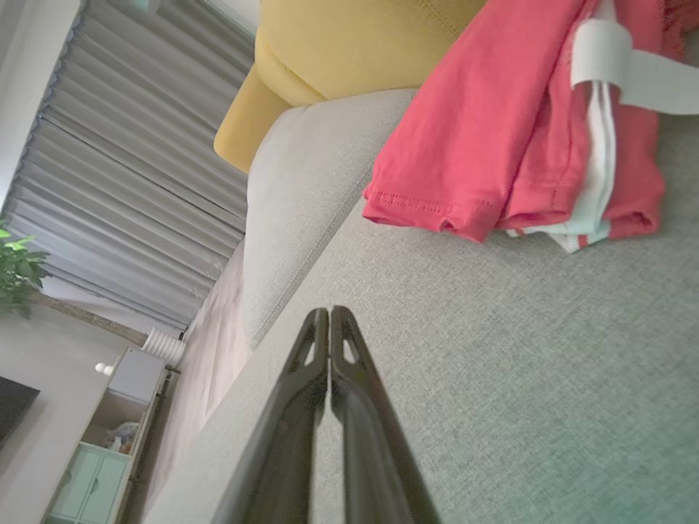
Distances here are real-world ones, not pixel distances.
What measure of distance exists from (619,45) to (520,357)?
0.413ft

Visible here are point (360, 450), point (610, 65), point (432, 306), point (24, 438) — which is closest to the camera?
point (360, 450)

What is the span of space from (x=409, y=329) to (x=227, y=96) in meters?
3.667

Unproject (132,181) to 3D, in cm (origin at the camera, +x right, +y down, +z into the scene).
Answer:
(-207.0, -77.3, 335.1)

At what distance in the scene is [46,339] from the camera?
276.8 centimetres

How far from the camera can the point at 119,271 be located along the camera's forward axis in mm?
3594

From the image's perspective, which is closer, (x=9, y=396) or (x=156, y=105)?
(x=9, y=396)

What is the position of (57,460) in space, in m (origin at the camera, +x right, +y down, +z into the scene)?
(-1.893, 1.281, 2.060)

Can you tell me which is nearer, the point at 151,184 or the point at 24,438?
the point at 24,438

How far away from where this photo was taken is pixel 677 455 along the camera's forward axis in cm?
10.3

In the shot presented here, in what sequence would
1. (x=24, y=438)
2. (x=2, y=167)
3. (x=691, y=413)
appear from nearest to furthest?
(x=691, y=413)
(x=24, y=438)
(x=2, y=167)

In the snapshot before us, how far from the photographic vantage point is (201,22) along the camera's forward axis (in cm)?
310.2

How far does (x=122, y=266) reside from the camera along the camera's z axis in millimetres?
3582

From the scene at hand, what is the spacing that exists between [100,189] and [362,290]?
12.848ft

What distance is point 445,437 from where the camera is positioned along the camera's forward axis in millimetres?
160

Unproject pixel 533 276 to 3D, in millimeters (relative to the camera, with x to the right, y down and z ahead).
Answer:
(84, 7, 169)

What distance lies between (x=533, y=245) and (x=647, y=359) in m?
0.071

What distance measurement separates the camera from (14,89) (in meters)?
2.845

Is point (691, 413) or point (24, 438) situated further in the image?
point (24, 438)

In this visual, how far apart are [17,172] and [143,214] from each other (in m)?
1.116

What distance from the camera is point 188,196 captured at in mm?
3520

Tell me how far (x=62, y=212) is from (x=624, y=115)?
4.276 m

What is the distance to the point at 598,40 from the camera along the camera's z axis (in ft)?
0.472
